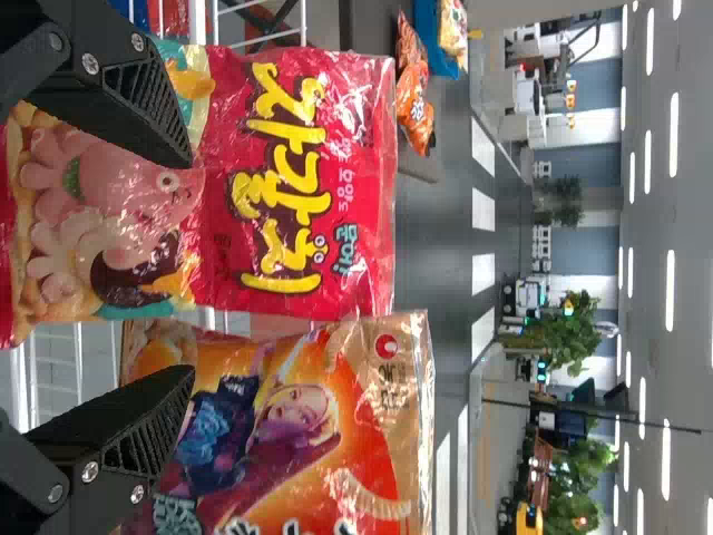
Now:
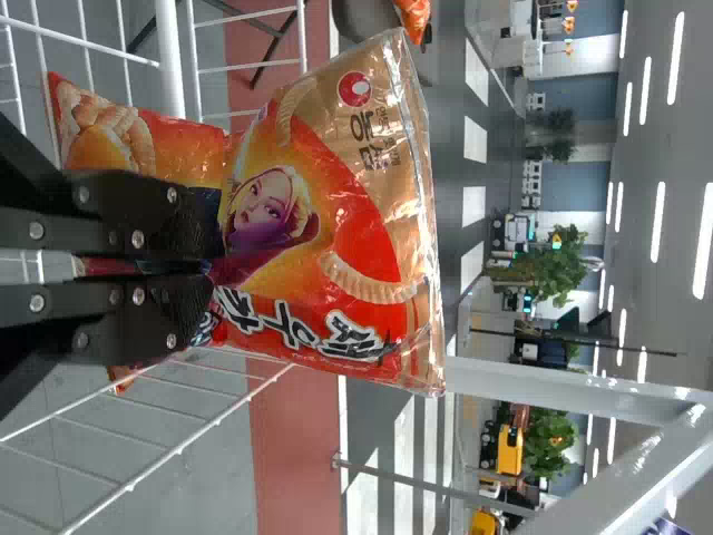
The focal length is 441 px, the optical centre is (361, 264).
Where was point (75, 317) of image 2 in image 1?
on the gripper
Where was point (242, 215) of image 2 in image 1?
moved
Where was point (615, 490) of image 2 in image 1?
out of view
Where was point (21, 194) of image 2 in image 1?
on the gripper
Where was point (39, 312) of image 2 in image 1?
on the gripper
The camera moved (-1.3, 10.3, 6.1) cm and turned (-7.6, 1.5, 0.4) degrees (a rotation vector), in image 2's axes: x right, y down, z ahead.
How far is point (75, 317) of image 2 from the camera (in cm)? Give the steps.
In image 1: it moves with the camera, so can't triangulate
Depth by eye ~ 11.5 cm
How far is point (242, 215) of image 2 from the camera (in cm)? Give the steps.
In image 1: it moved, so can't triangulate
Depth by eye ~ 18.9 cm
